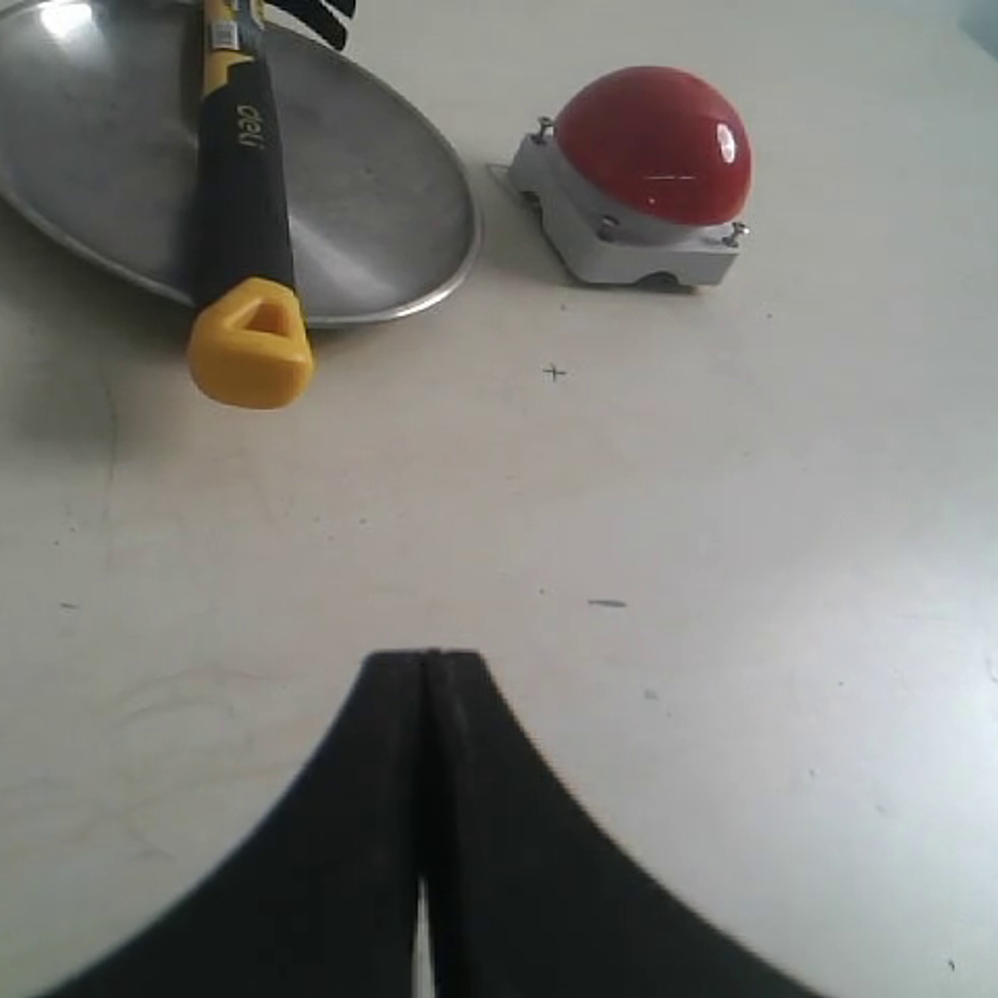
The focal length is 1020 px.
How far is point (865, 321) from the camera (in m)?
0.481
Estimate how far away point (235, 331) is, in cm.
25.7
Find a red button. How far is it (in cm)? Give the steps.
Location: (647, 134)
Edges: (565, 109), (752, 172)
Apparent span = √((752 - 565)² + (172 - 109)²) = 197 px
Real span ≈ 8.0 cm
Distance = focal length × real span / apparent span = 1020 × 8.0 / 197 = 41.4 cm
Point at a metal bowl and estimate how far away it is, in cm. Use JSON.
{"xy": [71, 88], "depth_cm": 36.9}
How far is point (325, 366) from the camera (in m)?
0.328
